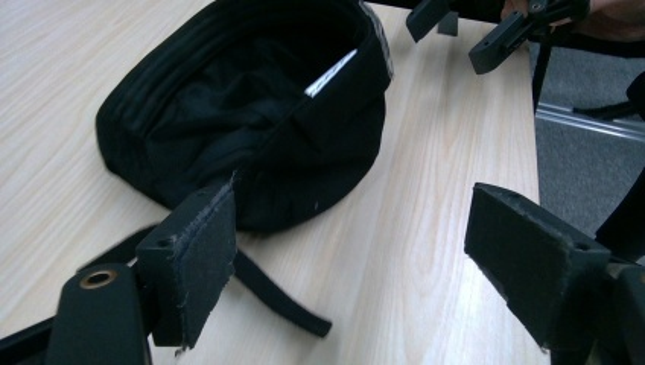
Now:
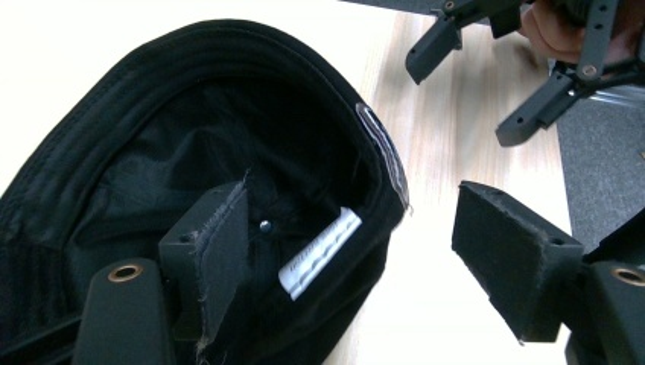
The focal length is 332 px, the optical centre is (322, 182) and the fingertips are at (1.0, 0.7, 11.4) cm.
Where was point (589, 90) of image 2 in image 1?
[537, 23]
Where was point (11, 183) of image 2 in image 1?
[119, 83]
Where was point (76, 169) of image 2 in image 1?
[160, 83]
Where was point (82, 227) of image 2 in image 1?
[158, 128]
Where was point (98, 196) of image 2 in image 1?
[170, 109]
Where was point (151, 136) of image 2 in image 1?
[212, 71]
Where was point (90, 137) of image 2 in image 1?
[174, 61]
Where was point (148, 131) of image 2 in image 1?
[211, 67]
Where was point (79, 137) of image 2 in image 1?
[167, 60]
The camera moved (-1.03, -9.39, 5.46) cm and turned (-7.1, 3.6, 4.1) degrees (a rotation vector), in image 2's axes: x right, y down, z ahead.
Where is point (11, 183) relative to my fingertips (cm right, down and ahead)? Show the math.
In image 1: (119, 83)
Lens distortion: small
With the camera's turn undone = (119, 83) rotated by (7.1, -3.6, -4.1) degrees = (70, 48)
Shift in y = 48 - 183 = -135 px
Pixels from centre = 48 - 182 = -134 px
Depth = (focal length · move down - pixels from centre · move ahead) / shift = (332 · (-9.39) - (-134) · 5.46) / (-135) = (-3117.48 - (-731.64)) / (-135) = -2385.84 / (-135) = 17.7 cm
Right of the camera ≈ -16.8 cm
Down from the camera ≈ 0.0 cm
From the fingertips = (right, down, depth) - fingertips = (-16.8, 0.0, 17.7) - (1.0, 0.7, 11.4) = (-17.8, -0.7, 6.3) cm
Is that point where the fingertips would close? no
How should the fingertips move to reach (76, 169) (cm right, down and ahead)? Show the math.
In image 1: (160, 83)
Lens distortion: small
With the camera's turn undone = (160, 83) rotated by (7.1, -3.6, -4.1) degrees = (116, 46)
Shift in y = 46 - 169 = -123 px
Pixels from centre = 46 - 182 = -136 px
Depth = (focal length · move down - pixels from centre · move ahead) / shift = (332 · (-9.39) - (-136) · 5.46) / (-123) = (-3117.48 - (-742.56)) / (-123) = -2374.92 / (-123) = 19.3 cm
Right of the camera ≈ -14.5 cm
Down from the camera ≈ -0.8 cm
From the fingertips = (right, down, depth) - fingertips = (-14.5, -0.8, 19.3) - (1.0, 0.7, 11.4) = (-15.5, -1.5, 7.9) cm
Is that point where the fingertips would close? no
